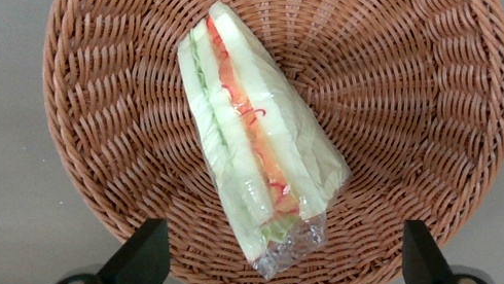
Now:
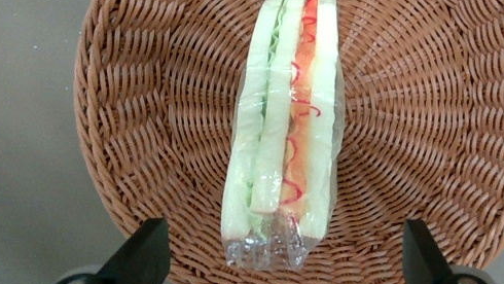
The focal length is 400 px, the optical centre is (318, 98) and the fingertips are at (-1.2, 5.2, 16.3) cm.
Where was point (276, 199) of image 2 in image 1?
[268, 206]
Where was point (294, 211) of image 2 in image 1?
[287, 204]
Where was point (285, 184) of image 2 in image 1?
[269, 187]
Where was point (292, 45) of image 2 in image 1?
[215, 72]
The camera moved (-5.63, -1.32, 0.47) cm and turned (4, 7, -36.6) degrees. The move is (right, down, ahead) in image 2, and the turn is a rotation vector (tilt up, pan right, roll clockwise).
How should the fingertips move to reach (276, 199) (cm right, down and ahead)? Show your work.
Same point in image 1: (268, 206)
Lens distortion: small
Without the rotation = (268, 206) rotated by (-4, -7, 36.6) degrees = (152, 169)
Parallax in x = 152 - 276 = -124 px
Pixels from centre = 152 - 318 = -166 px
Depth = (focal length * move right - pixels from centre * move ahead) / parallax = (400 * (-5.63) - (-166) * 0.47) / (-124) = (-2252 - (-78.02)) / (-124) = -2173.98 / (-124) = 17.5 cm
Right of the camera = (x - centre x) * depth / focal length = (276 - 318) * 17.5 / 400 = -1.8 cm
Down from the camera = (y - centre y) * depth / focal length = (199 - 98) * 17.5 / 400 = 4.4 cm
From the fingertips = (right, down, depth) - fingertips = (-1.8, 4.4, 17.5) - (-1.2, 5.2, 16.3) = (-0.6, -0.8, 1.2) cm
Between the fingers? maybe
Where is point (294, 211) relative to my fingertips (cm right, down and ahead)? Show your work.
Same point in image 1: (287, 204)
Lens distortion: small
Without the rotation = (287, 204) rotated by (-4, -7, 36.6) degrees = (170, 179)
Parallax in x = 170 - 294 = -124 px
Pixels from centre = 170 - 318 = -148 px
Depth = (focal length * move right - pixels from centre * move ahead) / parallax = (400 * (-5.63) - (-148) * 0.47) / (-124) = (-2252 - (-69.56)) / (-124) = -2182.44 / (-124) = 17.6 cm
Right of the camera = (x - centre x) * depth / focal length = (294 - 318) * 17.6 / 400 = -1.1 cm
Down from the camera = (y - centre y) * depth / focal length = (211 - 98) * 17.6 / 400 = 5.0 cm
From the fingertips = (right, down, depth) - fingertips = (-1.1, 5.0, 17.6) - (-1.2, 5.2, 16.3) = (0.1, -0.2, 1.3) cm
Between the fingers? maybe
